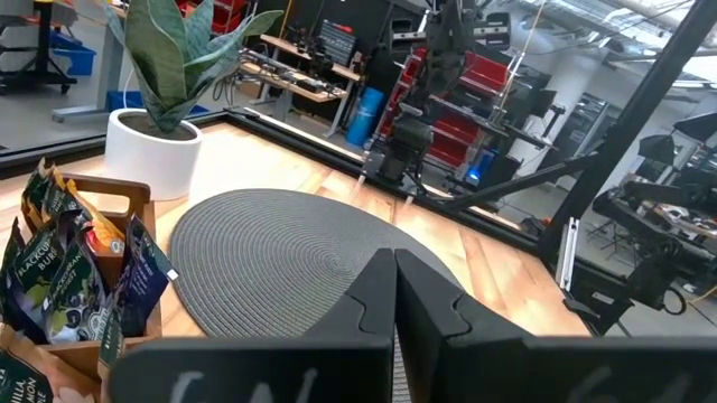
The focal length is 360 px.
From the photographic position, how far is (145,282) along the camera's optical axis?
199 millimetres

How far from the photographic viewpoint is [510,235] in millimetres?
772

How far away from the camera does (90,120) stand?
7.989 ft

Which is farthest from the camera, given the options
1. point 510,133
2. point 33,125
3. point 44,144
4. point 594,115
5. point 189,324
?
point 594,115

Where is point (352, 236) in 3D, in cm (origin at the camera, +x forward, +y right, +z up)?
(51.5, -1.3, -4.5)

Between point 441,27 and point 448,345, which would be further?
point 441,27

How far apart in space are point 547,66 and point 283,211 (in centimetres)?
486.1

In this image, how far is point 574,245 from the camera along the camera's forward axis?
0.707 m

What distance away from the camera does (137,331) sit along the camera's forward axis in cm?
20.2

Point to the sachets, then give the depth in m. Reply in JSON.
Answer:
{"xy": [67, 281], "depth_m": 0.201}

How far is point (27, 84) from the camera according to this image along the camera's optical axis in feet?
8.026

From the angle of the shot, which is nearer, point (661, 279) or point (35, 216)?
point (35, 216)

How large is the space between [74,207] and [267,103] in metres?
3.882

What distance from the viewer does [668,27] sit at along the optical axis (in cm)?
407.2

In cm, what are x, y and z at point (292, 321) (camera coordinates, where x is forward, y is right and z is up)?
(32.5, -6.1, -10.5)

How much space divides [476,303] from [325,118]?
4.783 metres

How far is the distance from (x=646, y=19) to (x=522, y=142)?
6.756 feet

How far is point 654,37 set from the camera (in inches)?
161.93
